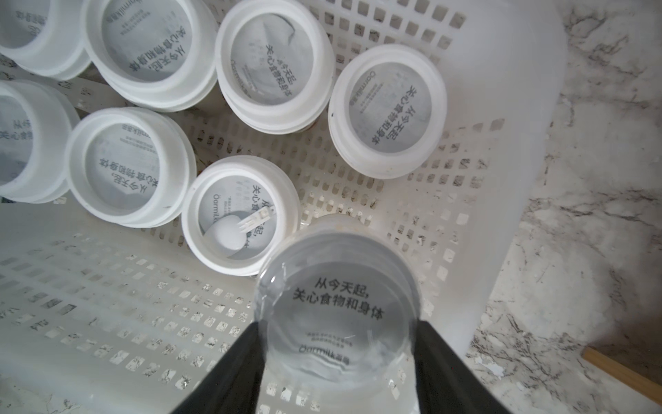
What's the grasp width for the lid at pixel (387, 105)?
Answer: approximately 0.064 meters
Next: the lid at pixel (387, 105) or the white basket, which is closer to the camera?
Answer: the lid
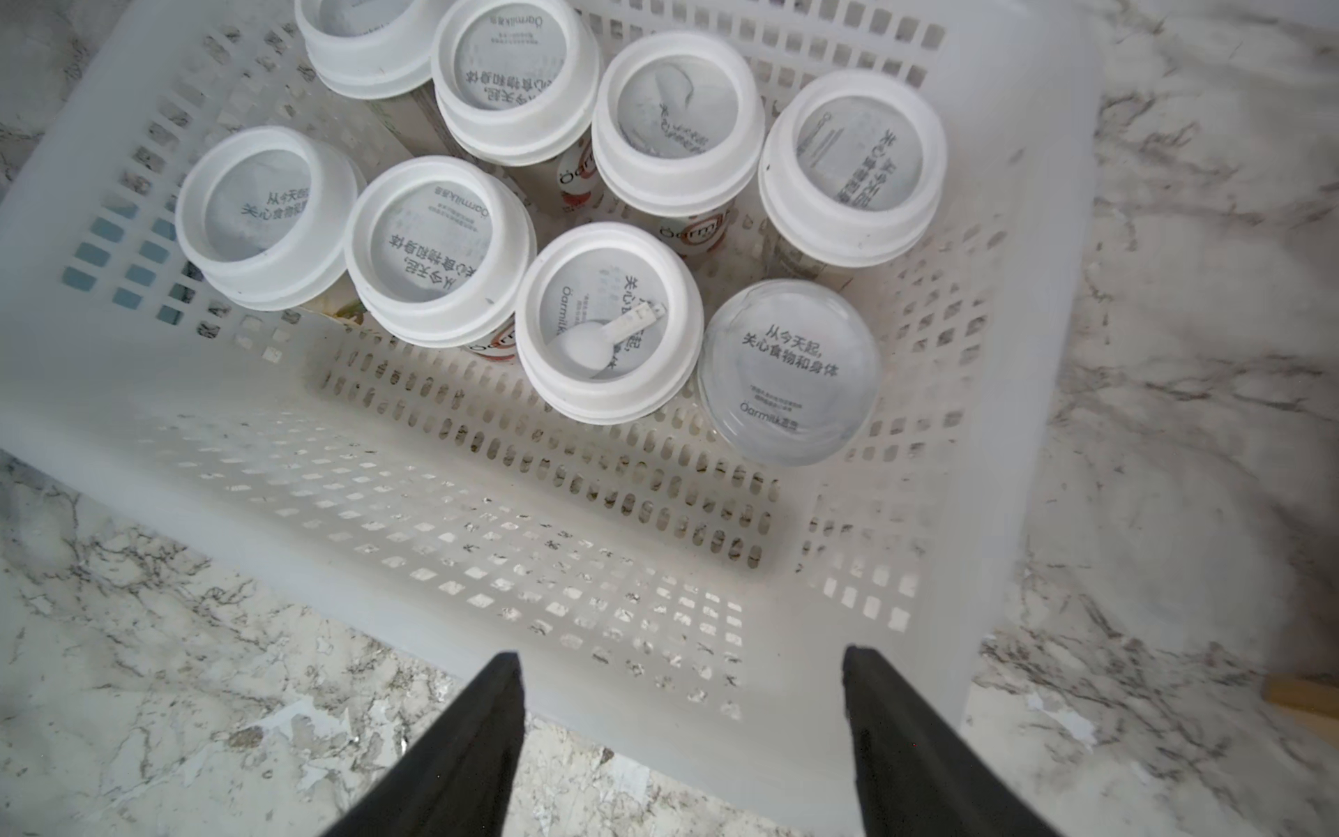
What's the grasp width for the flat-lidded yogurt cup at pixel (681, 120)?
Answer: approximately 0.063 meters
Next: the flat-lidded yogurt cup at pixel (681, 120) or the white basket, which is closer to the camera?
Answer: the flat-lidded yogurt cup
